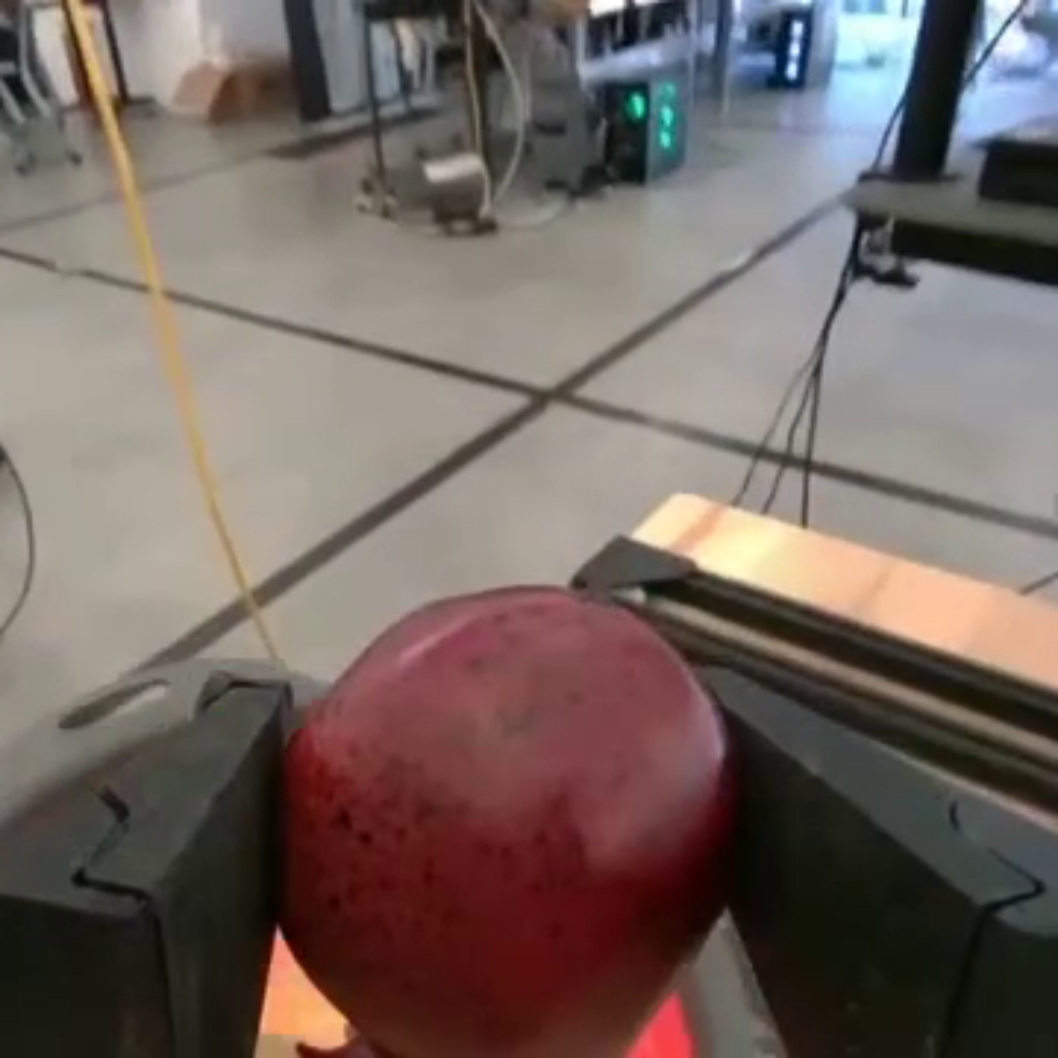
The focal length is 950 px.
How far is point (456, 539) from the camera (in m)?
2.333
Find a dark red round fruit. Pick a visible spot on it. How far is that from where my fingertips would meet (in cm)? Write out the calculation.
Where the fingertips would meet: at (496, 705), depth ≈ 11.0 cm
Dark red round fruit: at (506, 818), depth ≈ 7.5 cm
Ahead = object depth − fingertip depth = 7.5 − 11.0 = -3.5 cm
Right of the fingertips ≈ -0.2 cm
Down from the fingertips ≈ 0.3 cm
Distance = √(ahead² + right² + down²) = √((-3.5)² + (-0.2)² + 0.3²) = 3.5 cm
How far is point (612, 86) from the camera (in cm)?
450.4
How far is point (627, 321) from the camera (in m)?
3.333
